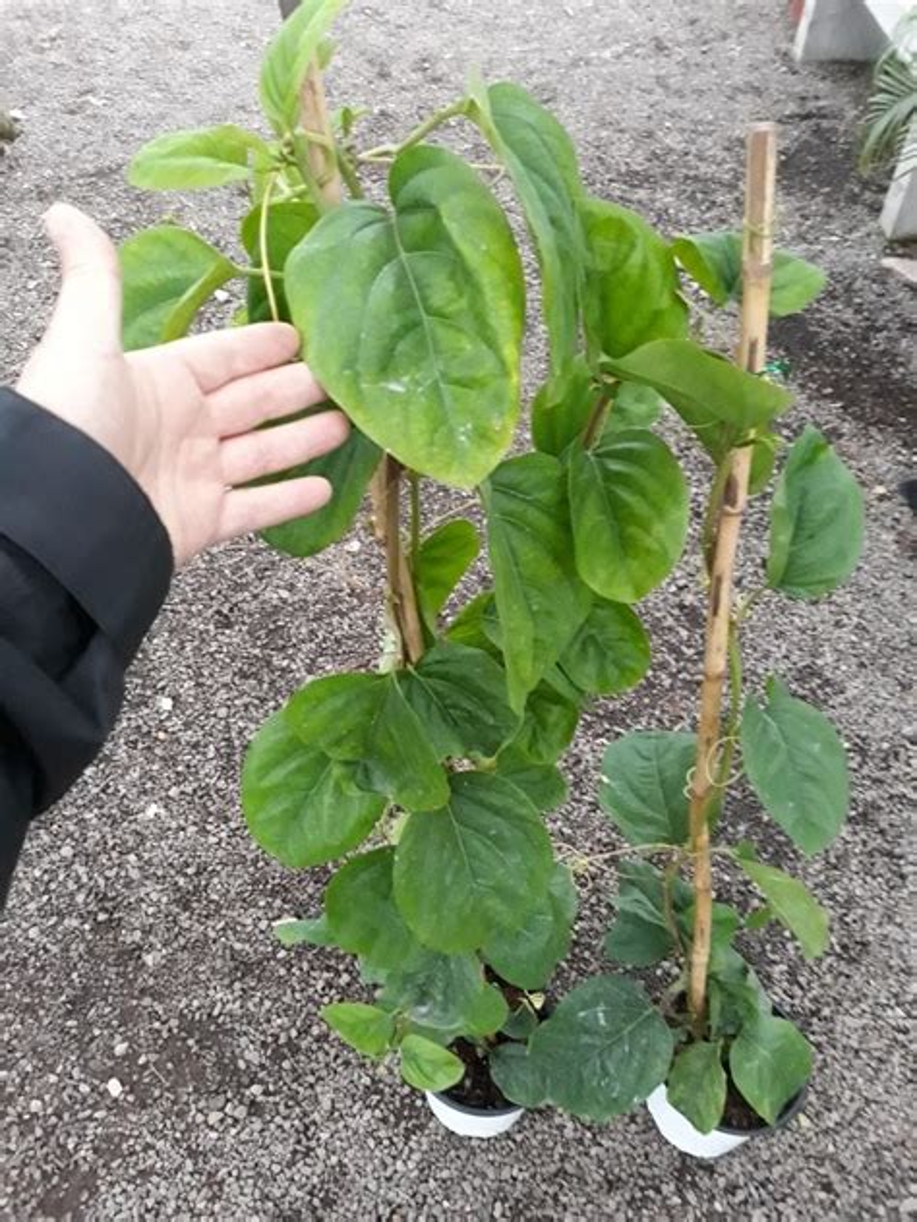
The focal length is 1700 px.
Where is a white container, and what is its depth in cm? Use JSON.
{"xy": [687, 1130], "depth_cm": 161.1}
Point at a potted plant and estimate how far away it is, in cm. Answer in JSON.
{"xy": [691, 776], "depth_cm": 139.8}
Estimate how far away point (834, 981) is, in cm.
180.7
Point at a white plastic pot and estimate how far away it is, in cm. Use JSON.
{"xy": [473, 1116], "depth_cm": 162.2}
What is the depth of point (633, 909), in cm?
159.8
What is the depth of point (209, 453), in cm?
118.9
